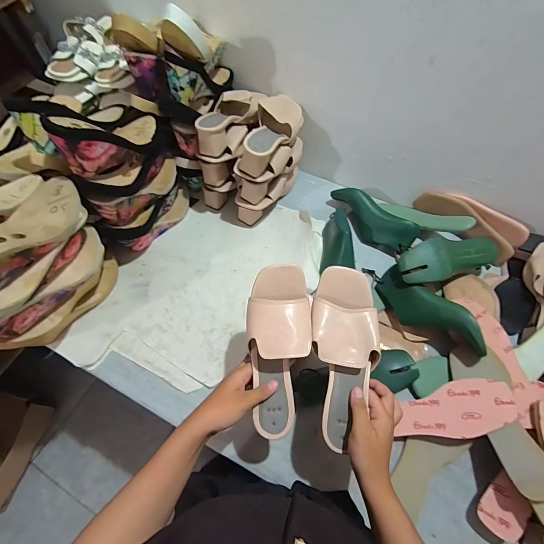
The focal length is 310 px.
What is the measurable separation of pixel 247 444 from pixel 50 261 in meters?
0.437

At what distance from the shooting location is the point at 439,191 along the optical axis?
0.717 meters

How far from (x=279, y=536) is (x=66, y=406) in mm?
1320

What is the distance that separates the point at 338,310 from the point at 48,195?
19.32 inches

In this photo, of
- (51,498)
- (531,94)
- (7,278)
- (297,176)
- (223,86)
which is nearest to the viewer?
(7,278)

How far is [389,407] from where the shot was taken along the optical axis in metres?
0.422

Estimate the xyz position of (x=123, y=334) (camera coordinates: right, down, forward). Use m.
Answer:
(-0.302, 0.127, 0.636)

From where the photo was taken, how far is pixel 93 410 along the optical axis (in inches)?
48.38

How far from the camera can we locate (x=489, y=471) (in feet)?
1.655

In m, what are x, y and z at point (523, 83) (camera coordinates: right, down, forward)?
(0.403, -0.302, 0.502)

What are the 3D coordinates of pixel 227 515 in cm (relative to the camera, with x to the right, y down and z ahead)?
(-3.6, 20.0, 25.8)

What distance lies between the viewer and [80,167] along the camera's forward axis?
0.494 meters

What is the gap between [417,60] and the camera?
535mm

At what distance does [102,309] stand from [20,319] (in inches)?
6.95

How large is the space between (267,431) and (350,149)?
634 mm

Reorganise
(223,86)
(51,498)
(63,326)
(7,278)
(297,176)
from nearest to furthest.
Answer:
1. (7,278)
2. (63,326)
3. (223,86)
4. (297,176)
5. (51,498)

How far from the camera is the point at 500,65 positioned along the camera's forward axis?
0.499 m

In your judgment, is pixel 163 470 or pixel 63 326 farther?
pixel 63 326

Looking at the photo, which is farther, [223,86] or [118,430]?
[118,430]

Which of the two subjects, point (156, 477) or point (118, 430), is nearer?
point (156, 477)

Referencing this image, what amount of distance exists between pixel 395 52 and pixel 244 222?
44.4 centimetres

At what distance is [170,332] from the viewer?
0.641 m

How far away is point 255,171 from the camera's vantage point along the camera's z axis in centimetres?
62.2
